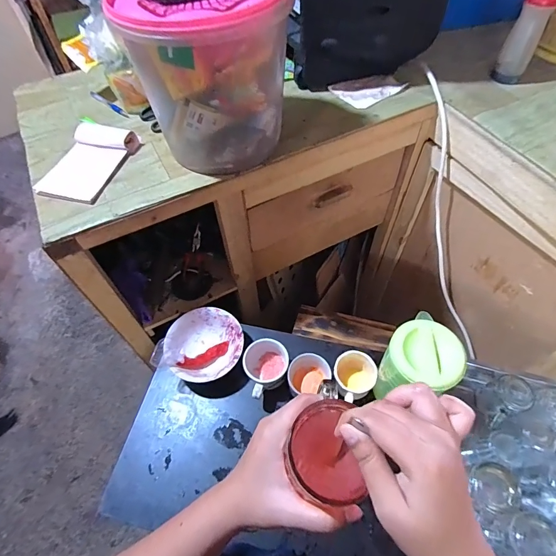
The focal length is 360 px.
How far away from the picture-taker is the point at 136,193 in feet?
2.008

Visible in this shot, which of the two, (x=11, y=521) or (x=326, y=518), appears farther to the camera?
(x=11, y=521)

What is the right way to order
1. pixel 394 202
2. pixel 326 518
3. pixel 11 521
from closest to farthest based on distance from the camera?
1. pixel 326 518
2. pixel 394 202
3. pixel 11 521

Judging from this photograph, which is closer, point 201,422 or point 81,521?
point 201,422

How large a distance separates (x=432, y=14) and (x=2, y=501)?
179.8 cm

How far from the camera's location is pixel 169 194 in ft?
1.988

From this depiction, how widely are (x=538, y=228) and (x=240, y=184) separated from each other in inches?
21.34

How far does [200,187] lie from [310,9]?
0.365 meters

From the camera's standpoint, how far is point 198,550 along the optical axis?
1.035ft

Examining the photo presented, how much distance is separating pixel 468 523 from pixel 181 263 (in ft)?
2.483

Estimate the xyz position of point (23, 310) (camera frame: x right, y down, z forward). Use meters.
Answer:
(-1.118, 0.142, 1.581)

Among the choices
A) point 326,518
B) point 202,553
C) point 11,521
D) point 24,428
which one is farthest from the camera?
point 24,428

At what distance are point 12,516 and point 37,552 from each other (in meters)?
0.147

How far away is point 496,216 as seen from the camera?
728mm

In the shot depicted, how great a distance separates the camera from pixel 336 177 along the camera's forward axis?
2.516ft

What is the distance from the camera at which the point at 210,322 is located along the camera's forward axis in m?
0.766

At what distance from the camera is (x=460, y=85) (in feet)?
2.442

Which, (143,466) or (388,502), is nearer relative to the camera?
(388,502)

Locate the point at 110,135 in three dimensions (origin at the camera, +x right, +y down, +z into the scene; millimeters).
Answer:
(-329, -279, 705)

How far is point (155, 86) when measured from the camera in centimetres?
53.1

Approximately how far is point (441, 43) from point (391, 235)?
470mm

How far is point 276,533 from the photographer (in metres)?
0.585

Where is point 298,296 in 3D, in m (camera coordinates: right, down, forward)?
(0.064, 0.059, 1.138)
